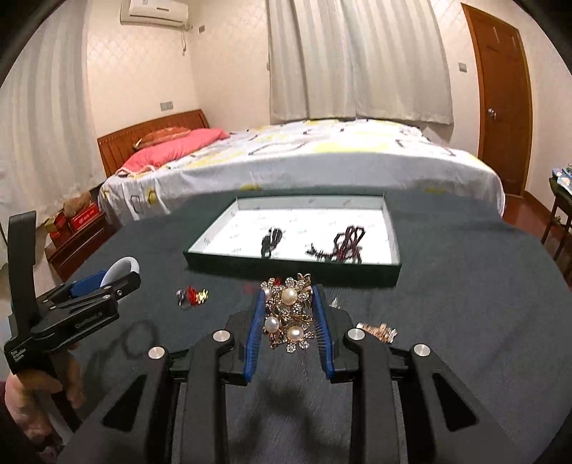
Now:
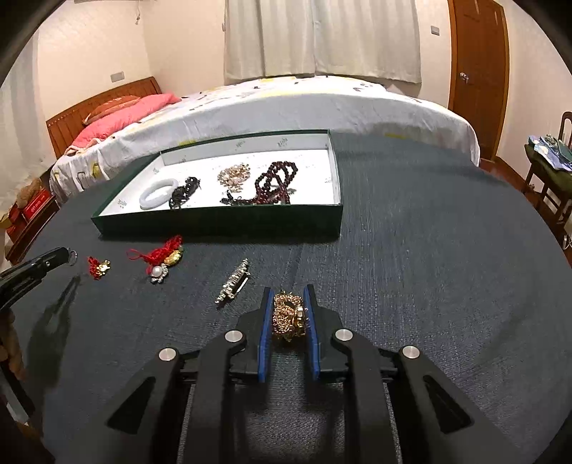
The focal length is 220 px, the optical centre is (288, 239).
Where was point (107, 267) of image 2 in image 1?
[206, 296]
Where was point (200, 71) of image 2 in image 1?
[247, 109]
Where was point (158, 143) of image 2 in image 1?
[222, 183]
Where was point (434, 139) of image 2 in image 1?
[466, 191]
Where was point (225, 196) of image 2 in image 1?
[310, 249]
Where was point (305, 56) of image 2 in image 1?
[346, 100]
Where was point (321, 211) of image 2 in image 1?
[386, 268]
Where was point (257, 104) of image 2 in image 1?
[318, 159]
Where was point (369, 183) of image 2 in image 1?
[415, 242]
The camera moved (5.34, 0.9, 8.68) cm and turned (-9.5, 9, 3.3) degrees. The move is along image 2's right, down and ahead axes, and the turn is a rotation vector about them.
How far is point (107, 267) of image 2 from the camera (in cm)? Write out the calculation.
Same point in image 1: (206, 296)
Lens distortion: too large to triangulate
Depth ~ 18.8 cm
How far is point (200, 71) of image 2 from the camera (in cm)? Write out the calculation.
Same point in image 1: (247, 109)
Lens distortion: too large to triangulate
Depth ~ 148.6 cm
